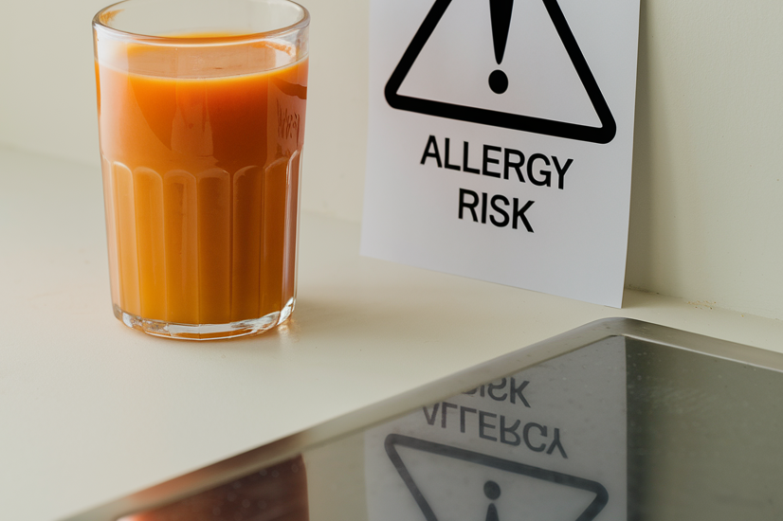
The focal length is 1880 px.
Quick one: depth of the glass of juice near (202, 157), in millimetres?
The glass of juice near (202, 157) appears at a camera distance of 691 mm.
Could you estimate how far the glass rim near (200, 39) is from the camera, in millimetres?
The estimated depth of the glass rim near (200, 39) from the camera is 689 mm.
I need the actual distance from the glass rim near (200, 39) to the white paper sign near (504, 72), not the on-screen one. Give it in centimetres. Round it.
The actual distance between the glass rim near (200, 39) and the white paper sign near (504, 72) is close to 13 cm.
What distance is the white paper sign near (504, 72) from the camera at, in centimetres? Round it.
The white paper sign near (504, 72) is at a depth of 75 cm.
